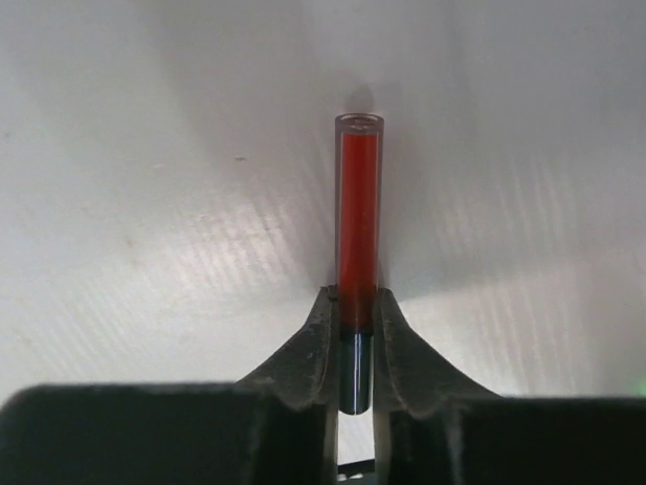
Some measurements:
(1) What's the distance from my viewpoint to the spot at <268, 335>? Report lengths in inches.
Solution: 6.4 in
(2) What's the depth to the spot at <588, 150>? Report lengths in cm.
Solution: 12.2 cm
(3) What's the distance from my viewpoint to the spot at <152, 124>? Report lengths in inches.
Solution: 5.1 in
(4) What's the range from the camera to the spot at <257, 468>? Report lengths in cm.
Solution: 3.1 cm
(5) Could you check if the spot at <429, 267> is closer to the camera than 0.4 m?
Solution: yes
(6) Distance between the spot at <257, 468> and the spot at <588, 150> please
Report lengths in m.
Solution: 0.128 m
